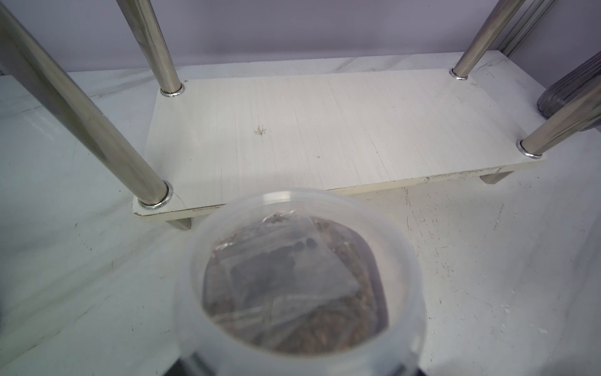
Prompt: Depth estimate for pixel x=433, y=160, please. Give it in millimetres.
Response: 259 millimetres.

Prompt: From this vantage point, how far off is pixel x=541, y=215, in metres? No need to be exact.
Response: 0.31 metres.

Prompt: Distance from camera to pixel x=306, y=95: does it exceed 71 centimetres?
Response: No.

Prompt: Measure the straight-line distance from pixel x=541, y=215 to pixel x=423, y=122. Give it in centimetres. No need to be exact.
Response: 22 centimetres.

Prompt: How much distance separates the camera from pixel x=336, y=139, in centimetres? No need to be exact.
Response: 27 centimetres.

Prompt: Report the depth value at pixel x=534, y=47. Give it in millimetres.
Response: 536 millimetres.

